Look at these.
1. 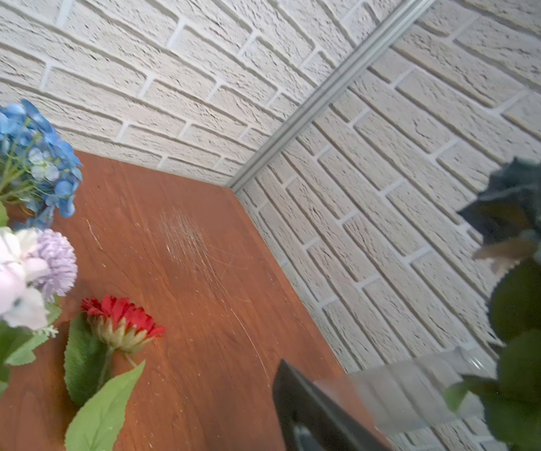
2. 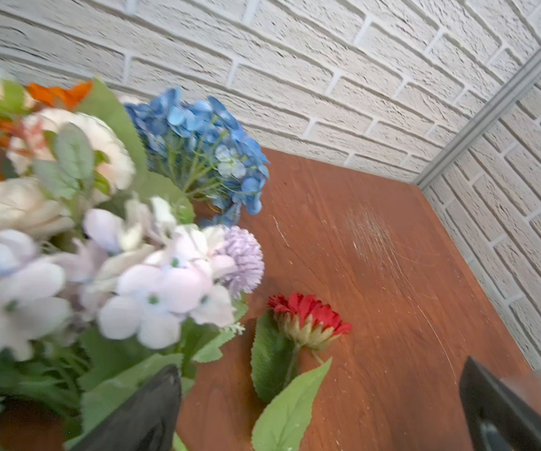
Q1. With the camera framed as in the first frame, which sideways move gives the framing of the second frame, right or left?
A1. Left.

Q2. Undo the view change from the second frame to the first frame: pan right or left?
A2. Left.

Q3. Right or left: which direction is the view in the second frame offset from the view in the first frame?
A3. Left.

